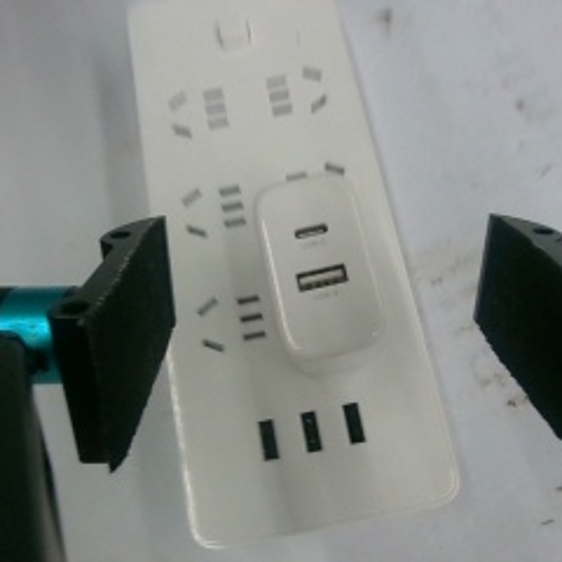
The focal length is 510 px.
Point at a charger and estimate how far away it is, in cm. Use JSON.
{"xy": [317, 263], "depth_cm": 17.8}
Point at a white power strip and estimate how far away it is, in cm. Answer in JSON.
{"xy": [312, 420], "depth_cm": 16.3}
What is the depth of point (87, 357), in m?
0.076
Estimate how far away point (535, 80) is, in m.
0.225
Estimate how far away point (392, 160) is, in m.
0.219
